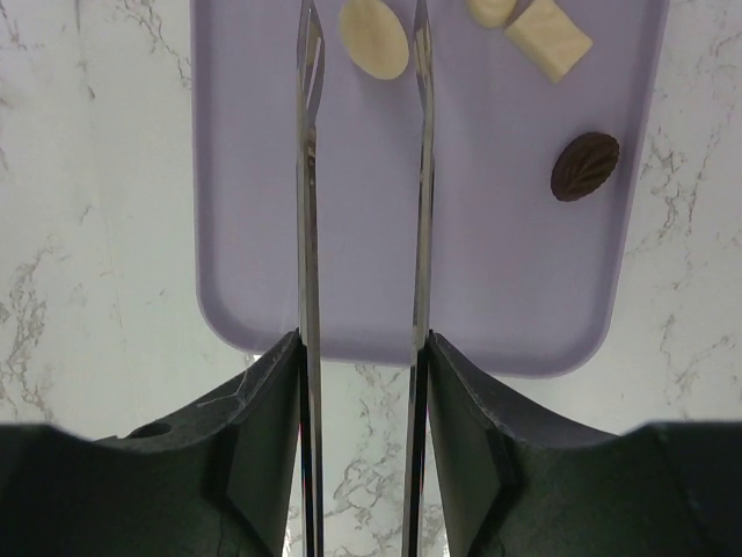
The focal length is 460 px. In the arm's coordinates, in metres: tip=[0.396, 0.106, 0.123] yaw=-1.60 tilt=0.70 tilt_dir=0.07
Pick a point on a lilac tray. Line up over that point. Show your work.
Lilac tray: pixel (526, 263)
Spot straight below the gripper: (380, 285)
Offset right in the picture ≈ 0.078 m
Offset up in the picture ≈ 0.012 m
Picture right, in the arm's axes = (cos(yaw), sin(yaw)) = (cos(-1.60), sin(-1.60)) = (-0.029, -1.000)
Picture up, in the arm's axes = (-sin(yaw), cos(yaw)) = (1.000, -0.029)
Move = offset right · picture right + offset up · picture up = 0.078 · (-0.029, -1.000) + 0.012 · (1.000, -0.029) = (0.010, -0.078) m
Target = tip + move = (0.396, 0.106) + (0.010, -0.078) = (0.406, 0.028) m
Distance to move = √(0.010² + (-0.078)²) = 0.079 m
Lined up before the move (within 0.02 m)? 0.079 ≥ 0.02, so no
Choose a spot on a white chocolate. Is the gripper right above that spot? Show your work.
White chocolate: pixel (545, 31)
Spot straight below the gripper: (380, 285)
Offset right in the picture ≈ 0.076 m
Offset up in the picture ≈ 0.121 m
Picture right, in the arm's axes = (cos(yaw), sin(yaw)) = (cos(-1.60), sin(-1.60)) = (-0.029, -1.000)
Picture up, in the arm's axes = (-sin(yaw), cos(yaw)) = (1.000, -0.029)
Move = offset right · picture right + offset up · picture up = 0.076 · (-0.029, -1.000) + 0.121 · (1.000, -0.029) = (0.119, -0.080) m
Target = tip + move = (0.396, 0.106) + (0.119, -0.080) = (0.515, 0.026) m
Distance to move = √(0.119² + (-0.080)²) = 0.143 m
Lined up (within 0.02 m)? 0.143 ≥ 0.02, so no
